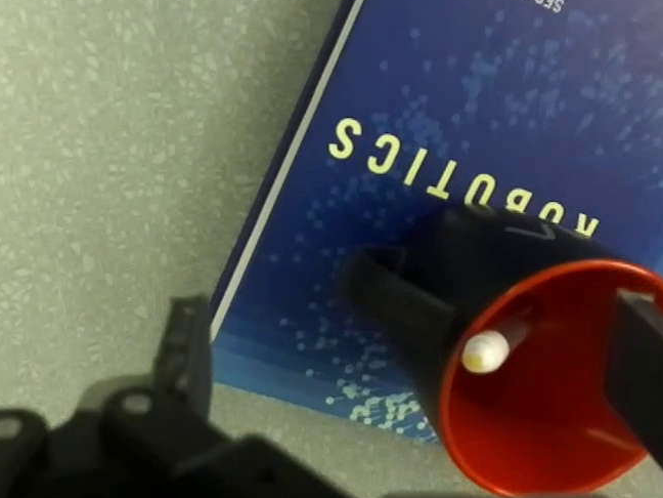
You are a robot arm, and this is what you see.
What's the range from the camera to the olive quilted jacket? I can't tell, because I don't see any olive quilted jacket.
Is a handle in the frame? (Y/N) Y.
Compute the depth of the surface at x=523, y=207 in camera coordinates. Roughly 12.6 inches.
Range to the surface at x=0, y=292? Roughly 12.3 inches.
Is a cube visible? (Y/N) N.
